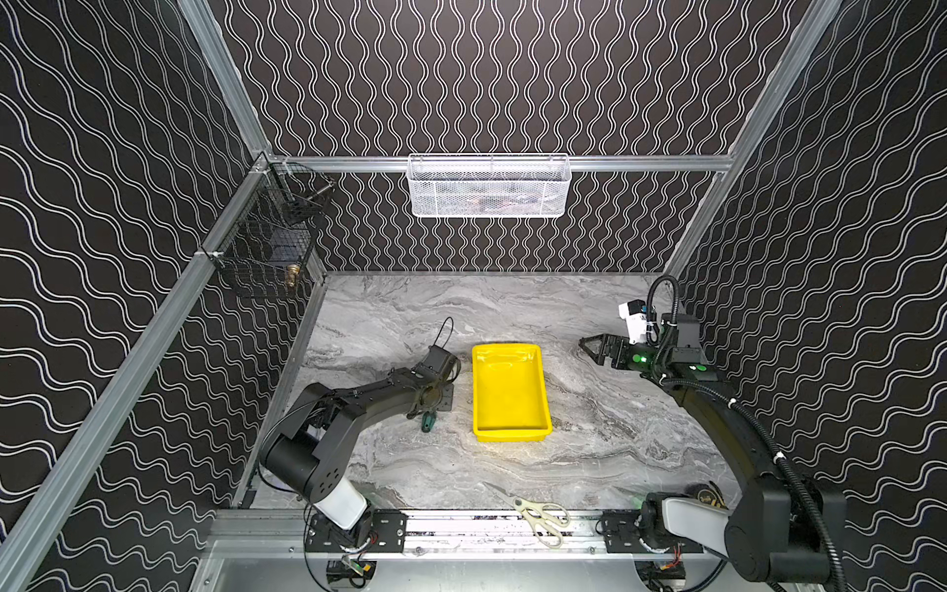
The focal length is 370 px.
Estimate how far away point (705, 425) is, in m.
0.552
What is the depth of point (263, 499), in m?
0.799
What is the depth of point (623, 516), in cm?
77.3
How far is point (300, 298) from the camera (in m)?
1.167
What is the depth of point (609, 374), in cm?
99.9
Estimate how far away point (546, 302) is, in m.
1.158
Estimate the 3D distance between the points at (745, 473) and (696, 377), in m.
0.162
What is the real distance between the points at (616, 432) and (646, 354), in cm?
27.9
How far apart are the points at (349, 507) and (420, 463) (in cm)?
25.7
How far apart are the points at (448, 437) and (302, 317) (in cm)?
63.0
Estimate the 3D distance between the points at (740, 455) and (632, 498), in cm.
39.5
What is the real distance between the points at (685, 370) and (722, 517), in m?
0.212
